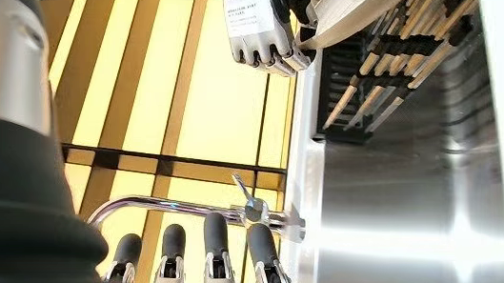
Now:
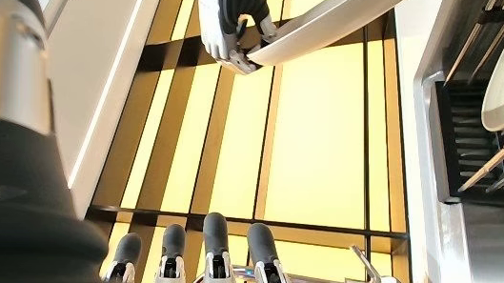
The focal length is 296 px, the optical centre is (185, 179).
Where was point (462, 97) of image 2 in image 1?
[343, 46]
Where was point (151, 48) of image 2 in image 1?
out of view
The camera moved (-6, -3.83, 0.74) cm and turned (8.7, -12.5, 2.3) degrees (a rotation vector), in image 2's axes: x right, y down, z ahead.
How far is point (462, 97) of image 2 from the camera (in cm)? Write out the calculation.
Match in image 1: (343, 46)
Lens distortion: too large to triangulate
Depth by eye ≈ 49.2 cm
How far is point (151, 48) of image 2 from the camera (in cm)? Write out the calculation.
Match in image 1: out of view, so can't triangulate
Depth by eye ≈ 104.5 cm
